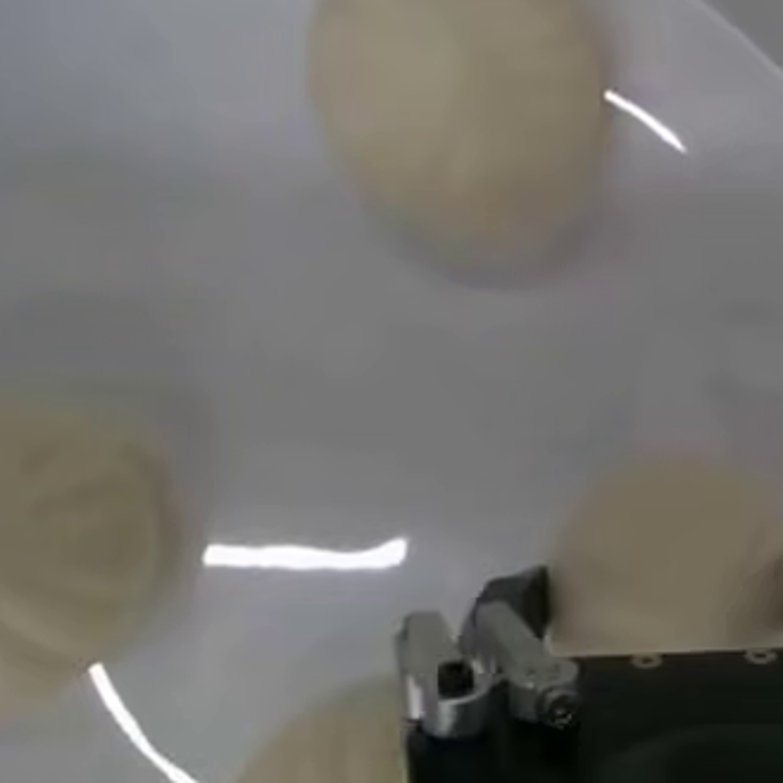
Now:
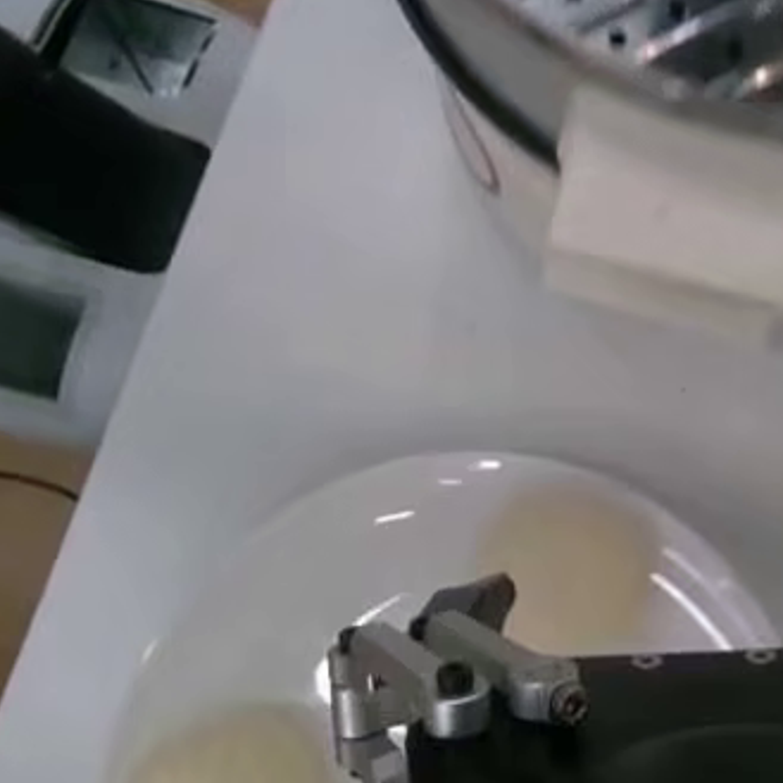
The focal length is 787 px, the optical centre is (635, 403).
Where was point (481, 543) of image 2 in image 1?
[340, 74]
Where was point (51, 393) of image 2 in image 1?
out of view
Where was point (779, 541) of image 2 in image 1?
out of view
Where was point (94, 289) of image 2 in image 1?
out of view
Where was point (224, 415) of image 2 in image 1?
out of view
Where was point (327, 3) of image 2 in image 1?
out of view
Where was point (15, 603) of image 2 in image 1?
out of view
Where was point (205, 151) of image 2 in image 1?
out of view
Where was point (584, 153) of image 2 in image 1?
out of view
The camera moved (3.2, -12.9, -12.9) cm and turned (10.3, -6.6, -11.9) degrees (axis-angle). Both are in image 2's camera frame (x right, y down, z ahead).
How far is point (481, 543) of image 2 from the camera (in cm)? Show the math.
In image 1: (340, 74)
Lens distortion: small
Without the rotation = (340, 74) rotated by (-10.3, 6.6, 11.9) degrees = (506, 197)
Shift in y = 197 - 543 = -346 px
Pixels from centre = 197 - 403 = -206 px
Depth = (focal length · move down - pixels from centre · move ahead) / shift = (787 · (-12.9) - (-206) · (-12.9)) / (-346) = (-10152.3 - 2657.4) / (-346) = -12809.7 / (-346) = 37.0 cm
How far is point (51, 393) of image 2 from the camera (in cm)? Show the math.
In image 1: out of view, so can't triangulate
Estimated depth ≈ 85.5 cm
